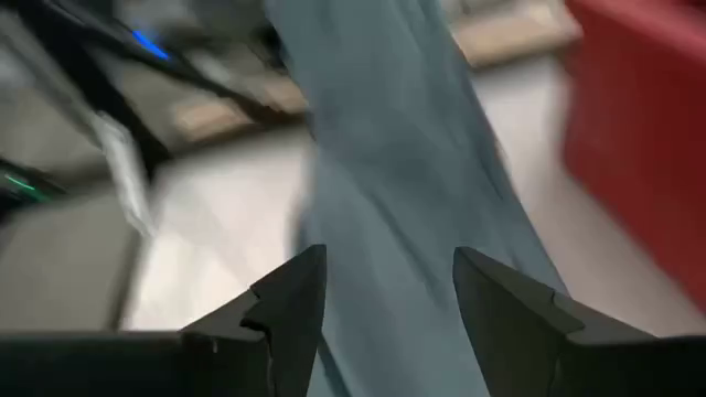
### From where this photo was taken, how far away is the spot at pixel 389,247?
Around 36.5 cm

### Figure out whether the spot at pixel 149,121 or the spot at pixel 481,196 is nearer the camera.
The spot at pixel 481,196

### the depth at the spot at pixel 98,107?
Around 45.3 cm

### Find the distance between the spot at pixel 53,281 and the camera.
Around 43.9 cm

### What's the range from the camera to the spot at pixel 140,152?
Around 50.2 cm

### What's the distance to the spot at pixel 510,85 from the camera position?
Around 53.5 cm

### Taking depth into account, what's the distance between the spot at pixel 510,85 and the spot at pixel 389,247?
Around 34.2 cm

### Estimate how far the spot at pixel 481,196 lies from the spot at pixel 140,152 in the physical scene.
Around 46.1 cm

